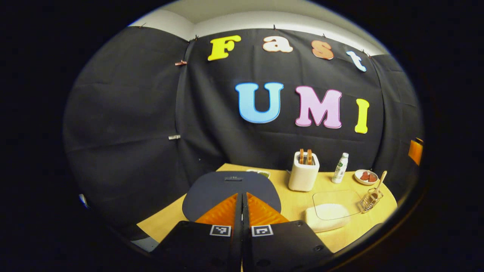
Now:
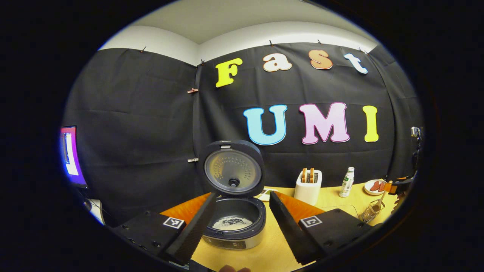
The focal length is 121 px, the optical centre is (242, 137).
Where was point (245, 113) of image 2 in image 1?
[237, 87]
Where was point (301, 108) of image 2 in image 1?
[297, 89]
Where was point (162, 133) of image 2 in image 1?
[143, 107]
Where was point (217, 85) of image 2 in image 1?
[209, 58]
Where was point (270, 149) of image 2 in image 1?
[261, 127]
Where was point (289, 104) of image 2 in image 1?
[286, 83]
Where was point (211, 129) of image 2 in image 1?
[198, 102]
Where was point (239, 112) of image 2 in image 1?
[231, 85]
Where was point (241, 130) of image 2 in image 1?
[231, 105]
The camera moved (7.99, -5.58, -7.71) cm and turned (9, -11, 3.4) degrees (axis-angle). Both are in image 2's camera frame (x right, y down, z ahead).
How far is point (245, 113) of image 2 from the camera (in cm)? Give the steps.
Match in image 1: (237, 87)
Lens distortion: too large to triangulate
Estimated depth ≈ 91.8 cm
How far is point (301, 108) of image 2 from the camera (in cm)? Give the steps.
Match in image 1: (297, 89)
Lens distortion: too large to triangulate
Estimated depth ≈ 75.3 cm
